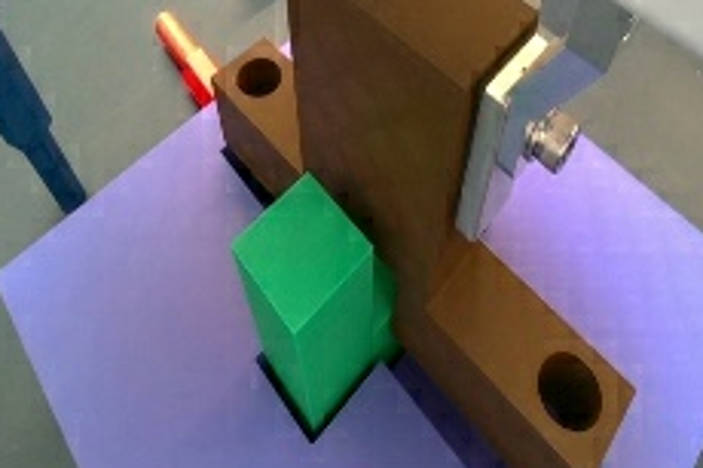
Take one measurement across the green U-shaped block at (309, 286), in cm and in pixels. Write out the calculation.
Physical size ≈ 6.3 cm
Endpoints: (266, 212), (362, 375)
Apparent size = √((362 - 266)² + (375 - 212)²) = 189 px
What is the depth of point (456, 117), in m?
0.111
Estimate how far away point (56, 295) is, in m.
0.194
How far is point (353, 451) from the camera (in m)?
0.169
